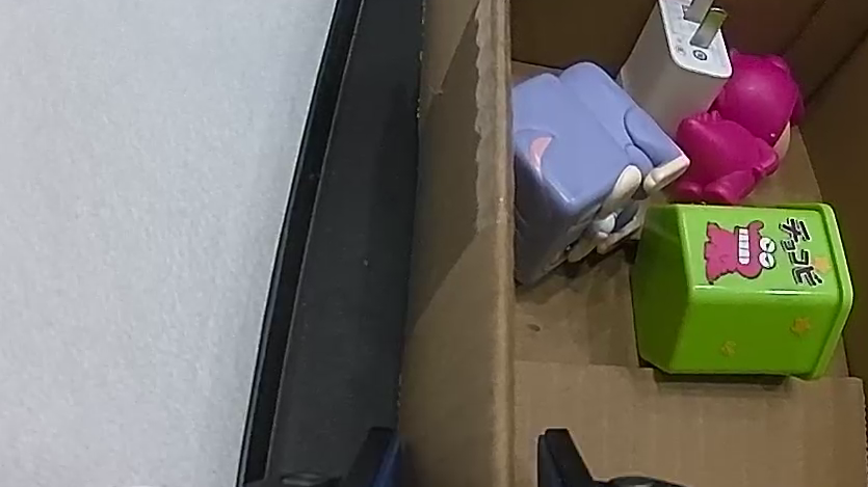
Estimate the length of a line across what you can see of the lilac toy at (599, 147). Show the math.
Physical span ≈ 5.2 cm
Opposite edges: (598, 65), (602, 250)
Apparent span = √((602 - 598)² + (250 - 65)²) = 185 px
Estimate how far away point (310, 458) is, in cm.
20.0
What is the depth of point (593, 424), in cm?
20.8
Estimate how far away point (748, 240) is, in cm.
20.0
